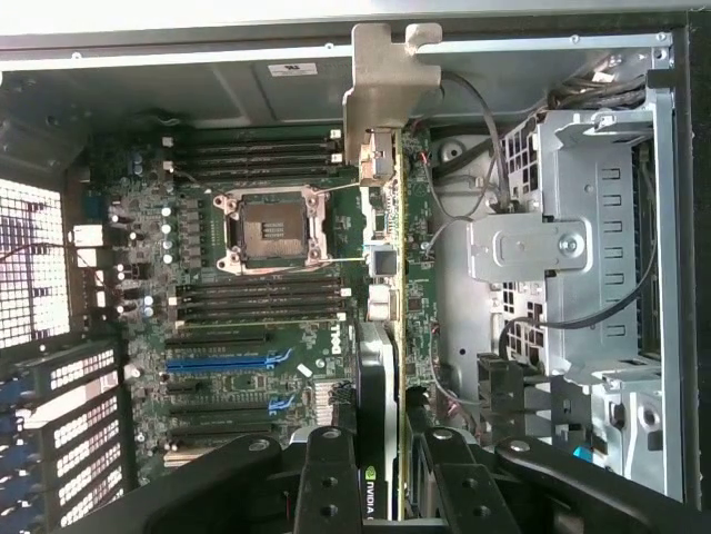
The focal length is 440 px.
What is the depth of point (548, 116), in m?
0.32
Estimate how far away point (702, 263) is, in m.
0.25
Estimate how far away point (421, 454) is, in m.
0.11
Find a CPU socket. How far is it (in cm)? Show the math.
Position in the image: (274, 234)
Endpoints: (225, 232), (323, 227)
Span in the image = √((323 − 225)² + (232 − 227)²) = 98 px
Real span ≈ 8.7 cm
Distance = focal length × real span / span in the image = 440 × 8.7 / 98 = 39.1 cm
